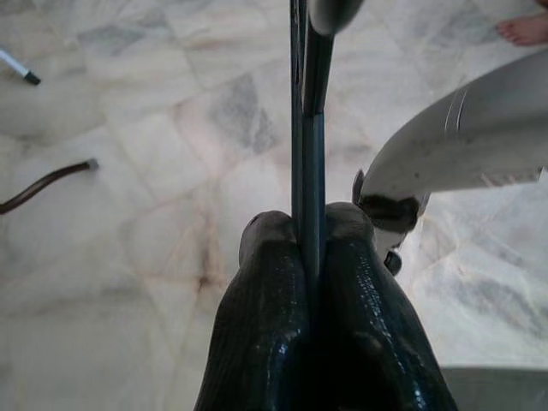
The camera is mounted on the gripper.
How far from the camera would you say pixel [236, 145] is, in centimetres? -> About 92 centimetres.
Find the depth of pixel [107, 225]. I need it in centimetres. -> About 85 centimetres.
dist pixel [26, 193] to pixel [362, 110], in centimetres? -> About 84 centimetres.
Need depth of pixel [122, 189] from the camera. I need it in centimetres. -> About 88 centimetres.
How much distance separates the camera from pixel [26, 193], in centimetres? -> About 76 centimetres.
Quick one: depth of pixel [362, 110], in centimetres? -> About 96 centimetres.
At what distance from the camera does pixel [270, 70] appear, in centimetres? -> About 100 centimetres.
